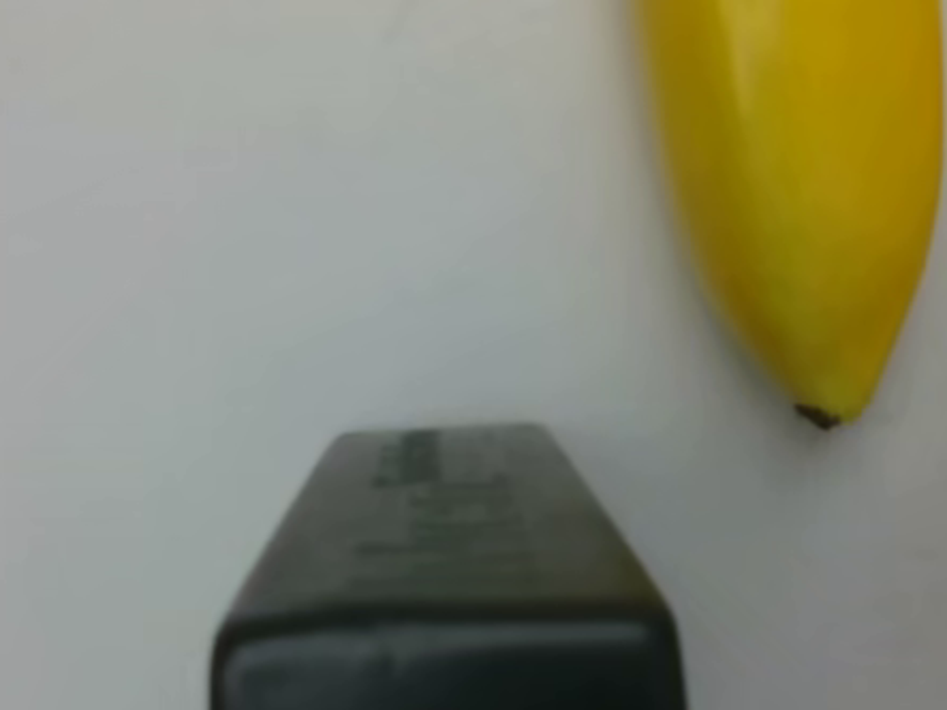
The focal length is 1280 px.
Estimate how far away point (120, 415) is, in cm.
18.5
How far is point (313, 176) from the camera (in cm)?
17.8
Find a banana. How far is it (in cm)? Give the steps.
Pixel: (798, 101)
Endpoints: (678, 210), (935, 210)
Span in pixels = 935 − 678 = 257 px
True span ≈ 3.0 cm
Depth = focal length × true span / span in pixels = 1280 × 3.0 / 257 = 14.9 cm
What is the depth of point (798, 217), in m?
0.154
